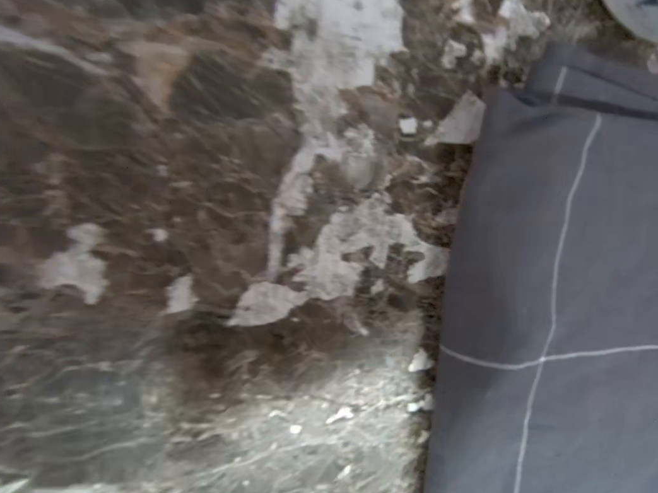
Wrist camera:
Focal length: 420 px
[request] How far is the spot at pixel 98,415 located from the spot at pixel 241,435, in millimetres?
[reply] I'd say 37 mm.
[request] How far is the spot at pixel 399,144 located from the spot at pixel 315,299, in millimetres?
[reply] I'd say 49 mm.
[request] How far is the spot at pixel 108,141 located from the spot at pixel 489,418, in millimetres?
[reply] I'd say 124 mm.
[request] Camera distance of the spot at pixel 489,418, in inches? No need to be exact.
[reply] The depth is 5 in.
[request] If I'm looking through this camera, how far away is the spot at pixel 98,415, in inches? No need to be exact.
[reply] It's roughly 5 in from the lens.
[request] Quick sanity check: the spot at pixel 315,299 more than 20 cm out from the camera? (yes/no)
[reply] no
